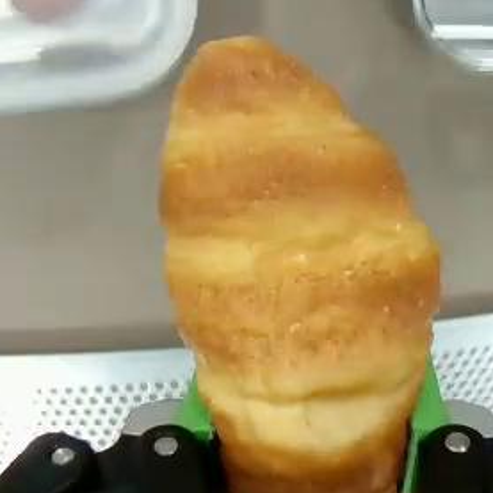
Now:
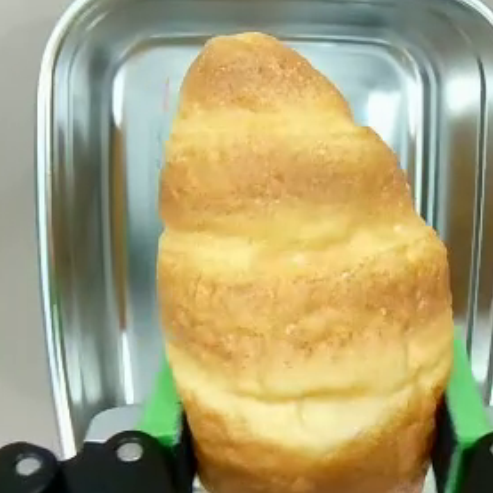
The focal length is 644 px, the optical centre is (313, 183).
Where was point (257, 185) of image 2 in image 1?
moved
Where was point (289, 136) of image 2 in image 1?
moved
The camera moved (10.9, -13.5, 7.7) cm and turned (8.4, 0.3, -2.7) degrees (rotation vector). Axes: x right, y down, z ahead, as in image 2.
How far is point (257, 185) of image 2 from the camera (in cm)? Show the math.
In image 1: it moved, so can't triangulate
Depth ~ 10.4 cm
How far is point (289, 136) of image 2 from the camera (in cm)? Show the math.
In image 1: it moved, so can't triangulate
Depth ~ 10.5 cm
